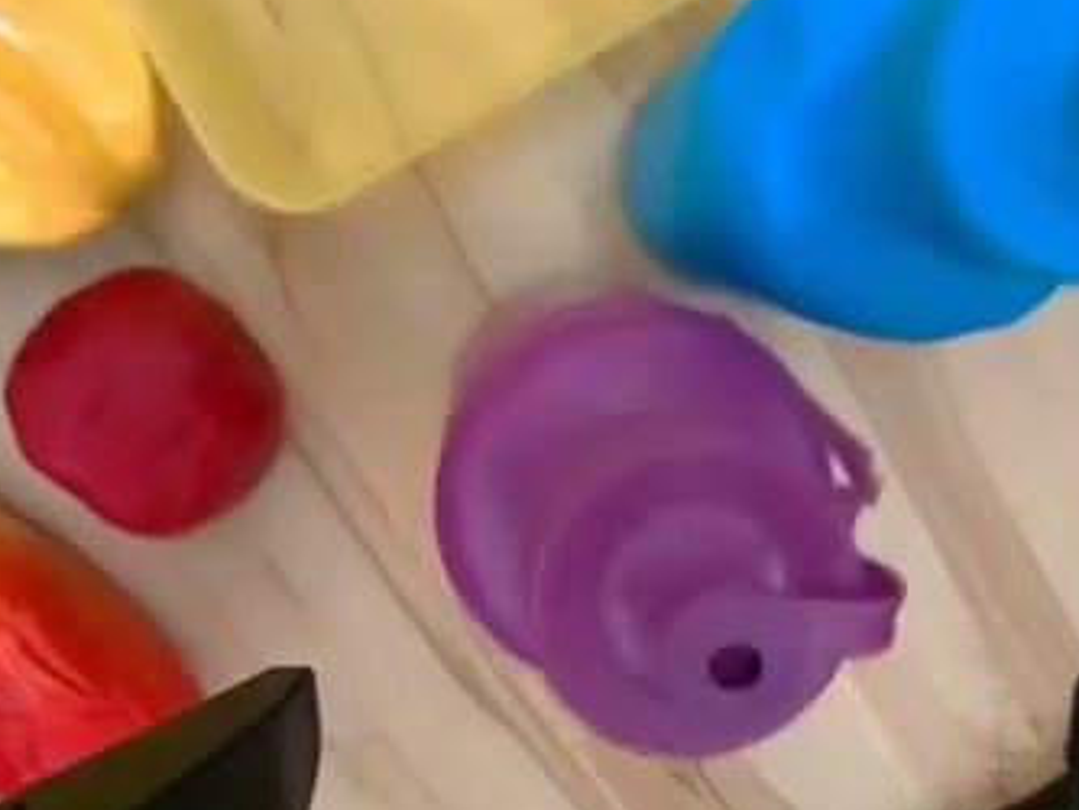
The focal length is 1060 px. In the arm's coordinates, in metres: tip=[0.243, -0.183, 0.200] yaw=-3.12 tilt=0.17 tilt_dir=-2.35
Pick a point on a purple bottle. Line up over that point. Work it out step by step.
Purple bottle: at (662, 565)
Going straight down, the gripper lands at: (612, 564)
Error right in the picture: about 0.008 m
Error up in the picture: about 0.000 m
Picture right, in the arm's axes = (cos(yaw), sin(yaw)) = (cos(-3.12), sin(-3.12)) = (-1.000, -0.022)
Picture up, in the arm's axes = (-sin(yaw), cos(yaw)) = (0.022, -1.000)
Move = error right * picture right + error up * picture up = 0.008 * (-1.000, -0.022) + 0.000 * (0.022, -1.000) = (-0.008, 0.000) m
New position = tip + move = (0.243, -0.183) + (-0.008, 0.000) = (0.235, -0.183) m
Length of the move = sqrt((-0.008)^2 + 0.000^2) = 0.008 m
Already lined up (within 0.02 m)? 0.008 < 0.02, so yes
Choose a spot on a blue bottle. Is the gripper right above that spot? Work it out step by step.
Blue bottle: at (954, 124)
Going straight down, the gripper lands at: (612, 564)
Error right in the picture: about 0.037 m
Error up in the picture: about 0.063 m
Picture right, in the arm's axes = (cos(yaw), sin(yaw)) = (cos(-3.12), sin(-3.12)) = (-1.000, -0.022)
Picture up, in the arm's axes = (-sin(yaw), cos(yaw)) = (0.022, -1.000)
Move = error right * picture right + error up * picture up = 0.037 * (-1.000, -0.022) + 0.063 * (0.022, -1.000) = (-0.036, -0.064) m
New position = tip + move = (0.243, -0.183) + (-0.036, -0.064) = (0.207, -0.247) m
Length of the move = sqrt((-0.036)^2 + (-0.064)^2) = 0.073 m
Lined up (within 0.02 m)? 0.073 >= 0.02, so no
